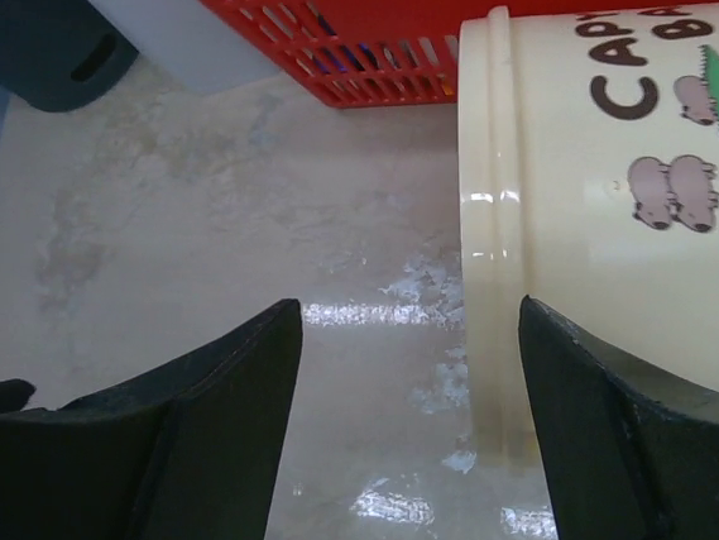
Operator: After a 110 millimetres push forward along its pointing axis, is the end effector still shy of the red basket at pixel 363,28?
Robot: Yes
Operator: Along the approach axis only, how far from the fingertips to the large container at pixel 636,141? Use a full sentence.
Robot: The approach-axis offset between the TCP and the large container at pixel 636,141 is 50 millimetres.
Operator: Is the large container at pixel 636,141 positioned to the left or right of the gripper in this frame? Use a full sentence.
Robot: From the hand's current position, the large container at pixel 636,141 is to the right.
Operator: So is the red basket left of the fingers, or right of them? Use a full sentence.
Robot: The side of the gripper that the red basket is on is the left.
